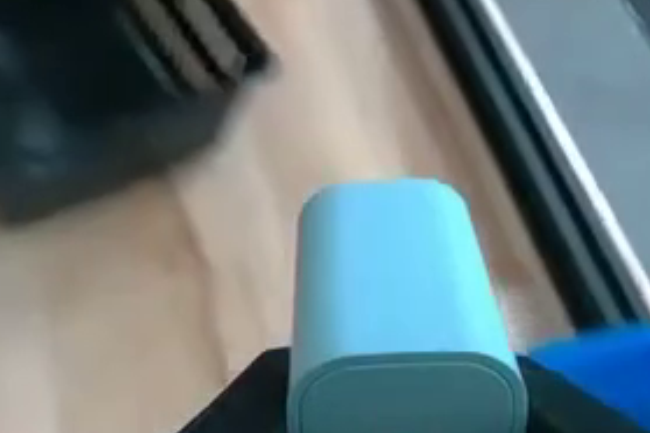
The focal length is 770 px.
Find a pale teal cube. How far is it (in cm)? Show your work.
Pixel: (397, 396)
Opposite edges: (287, 396), (524, 388)
Size in pixels = sqrt((524 - 287)^2 + (396 - 388)^2) = 237 px
Physical size ≈ 2.5 cm
Distance = focal length * physical size / size in pixels = 770 * 2.5 / 237 = 8.1 cm
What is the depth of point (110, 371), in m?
0.25
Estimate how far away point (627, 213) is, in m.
1.38
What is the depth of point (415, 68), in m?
0.34
